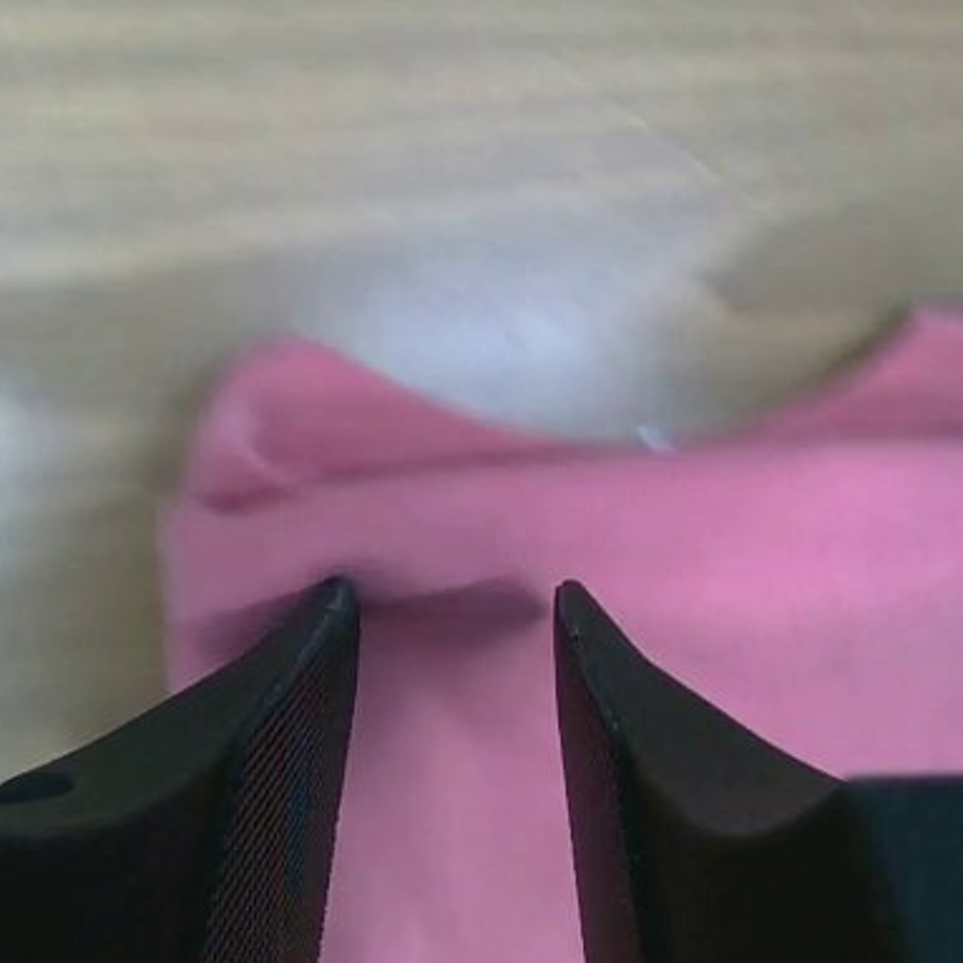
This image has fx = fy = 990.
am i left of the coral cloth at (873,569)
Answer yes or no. Yes
